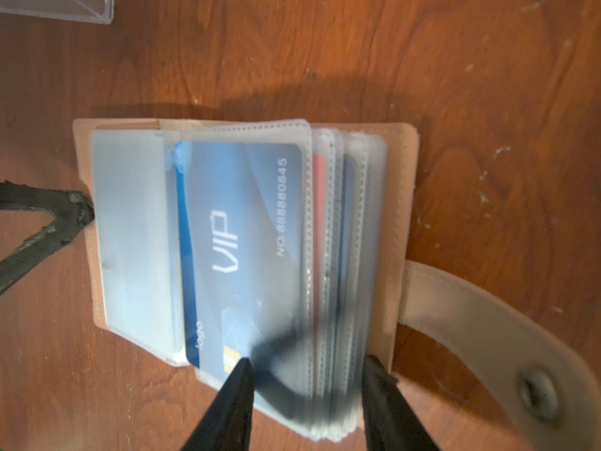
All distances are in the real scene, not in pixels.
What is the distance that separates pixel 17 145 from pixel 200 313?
0.572ft

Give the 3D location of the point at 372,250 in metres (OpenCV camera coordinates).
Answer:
(0.021, 0.007, 0.078)

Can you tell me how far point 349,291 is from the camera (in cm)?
7.8

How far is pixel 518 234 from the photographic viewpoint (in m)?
0.08

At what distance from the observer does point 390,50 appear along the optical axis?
8.2 centimetres

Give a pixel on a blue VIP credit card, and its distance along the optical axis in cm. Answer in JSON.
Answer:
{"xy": [238, 232], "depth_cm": 8.6}

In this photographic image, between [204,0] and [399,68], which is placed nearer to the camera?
[399,68]

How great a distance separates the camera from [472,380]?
90 mm

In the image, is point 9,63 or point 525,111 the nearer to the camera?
point 525,111

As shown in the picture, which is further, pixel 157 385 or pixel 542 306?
pixel 157 385

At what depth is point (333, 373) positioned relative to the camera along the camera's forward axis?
3.29 inches

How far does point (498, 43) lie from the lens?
71mm

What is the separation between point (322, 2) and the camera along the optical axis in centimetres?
8.7

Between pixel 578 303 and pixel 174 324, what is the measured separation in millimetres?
141

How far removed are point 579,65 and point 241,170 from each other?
0.306 feet

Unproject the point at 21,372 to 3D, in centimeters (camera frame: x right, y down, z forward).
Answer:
(-22.8, 11.2, 23.1)

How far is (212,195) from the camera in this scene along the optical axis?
90mm

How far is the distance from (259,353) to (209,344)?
0.03 m

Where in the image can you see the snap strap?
[480, 316]
